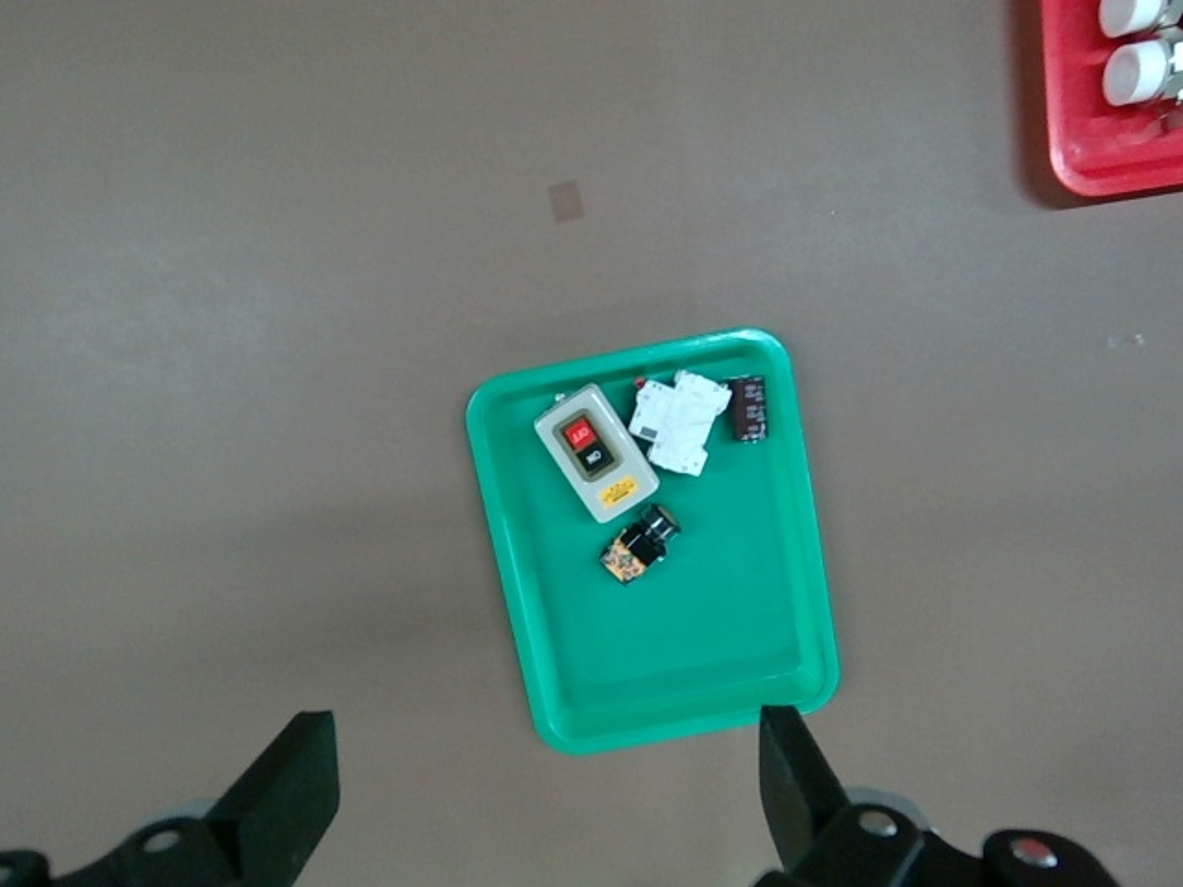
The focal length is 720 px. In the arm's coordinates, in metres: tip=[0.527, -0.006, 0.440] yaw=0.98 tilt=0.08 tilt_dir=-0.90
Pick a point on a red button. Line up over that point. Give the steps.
Red button: at (577, 433)
Where the gripper would land: (595, 451)
Gap right in the image ≈ -0.014 m
Gap up in the image ≈ 0.014 m
Image right, in the arm's axes = (cos(yaw), sin(yaw)) = (cos(0.98), sin(0.98)) = (0.557, 0.830)
Image up, in the arm's axes = (-sin(yaw), cos(yaw)) = (-0.830, 0.557)
Move = gap right × image right + gap up × image up = -0.014 × (0.557, 0.830) + 0.014 × (-0.830, 0.557) = (-0.019, -0.004) m
Target = tip + move = (0.527, -0.006) + (-0.019, -0.004) = (0.508, -0.010) m
Length of the move = √((-0.019)² + (-0.004)²) = 0.019 m
Already lined up (within 0.02 m)? 0.019 < 0.02, so yes
